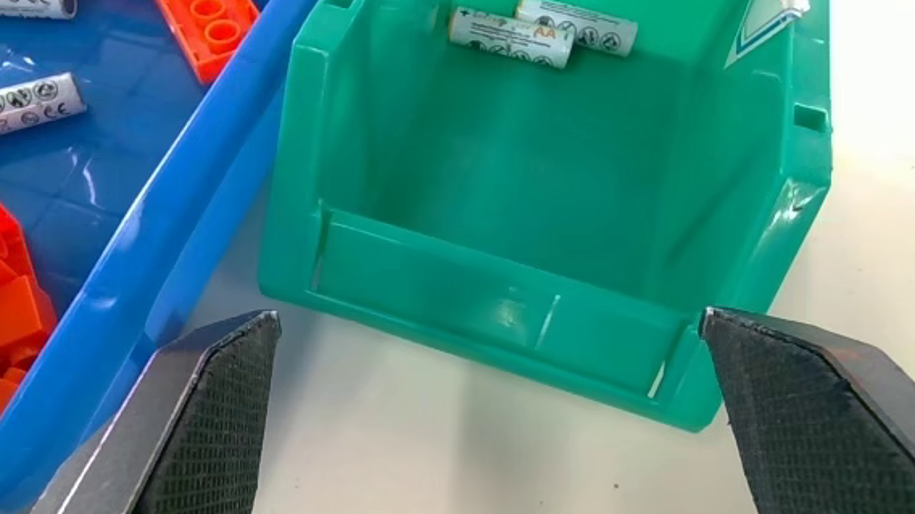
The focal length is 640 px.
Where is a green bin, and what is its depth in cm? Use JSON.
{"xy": [511, 174], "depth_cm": 22.8}
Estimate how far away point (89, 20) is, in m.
0.244
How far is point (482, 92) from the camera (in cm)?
24.7
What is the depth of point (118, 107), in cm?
22.6
